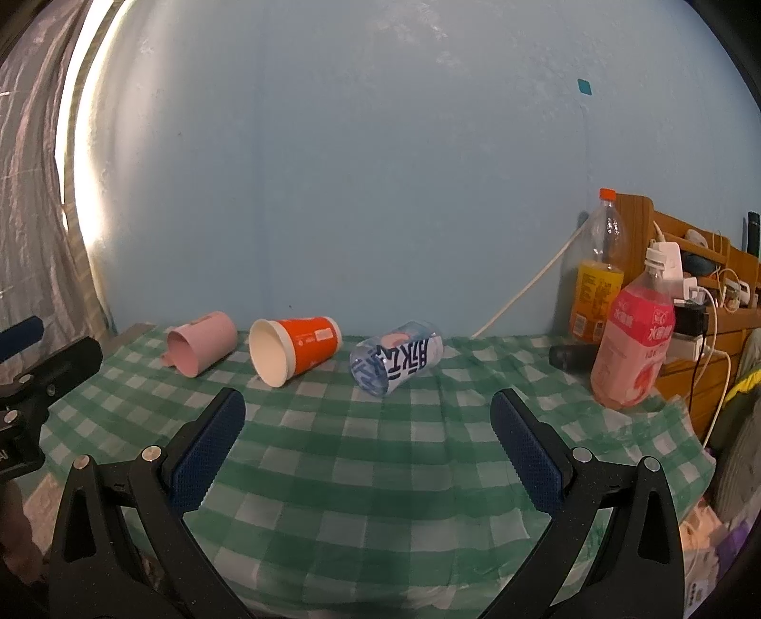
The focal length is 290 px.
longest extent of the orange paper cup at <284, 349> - 12.2 cm
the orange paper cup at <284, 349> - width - 7.0 cm
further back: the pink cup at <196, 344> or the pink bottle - The pink cup
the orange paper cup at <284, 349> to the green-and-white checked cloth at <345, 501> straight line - 18.6 cm
